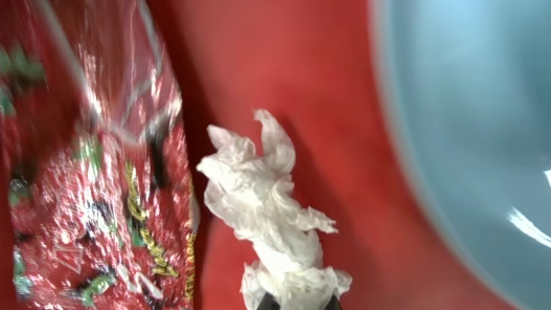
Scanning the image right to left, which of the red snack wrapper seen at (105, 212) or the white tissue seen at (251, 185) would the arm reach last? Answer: The red snack wrapper
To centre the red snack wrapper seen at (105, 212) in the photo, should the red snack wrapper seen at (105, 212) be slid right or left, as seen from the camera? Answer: Right
